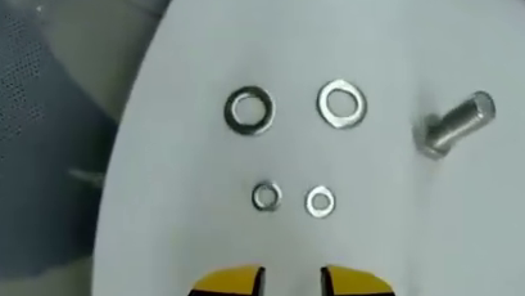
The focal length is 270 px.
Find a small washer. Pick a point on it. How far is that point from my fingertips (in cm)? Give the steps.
Where the fingertips would meet: at (291, 269), depth: about 12.5 cm
Small washer: at (339, 122), depth: about 18.1 cm
Forward = object depth - fingertip depth = 18.1 - 12.5 = 5.6 cm
Right of the fingertips: about 3.4 cm
Down from the fingertips: about -7.7 cm
Total distance = sqrt(forward^2 + right^2 + down^2) = sqrt(5.6^2 + 3.4^2 + (-7.7)^2) = 10.1 cm
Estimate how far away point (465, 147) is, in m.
0.18
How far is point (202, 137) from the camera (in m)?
0.18
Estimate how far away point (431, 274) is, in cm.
15.4
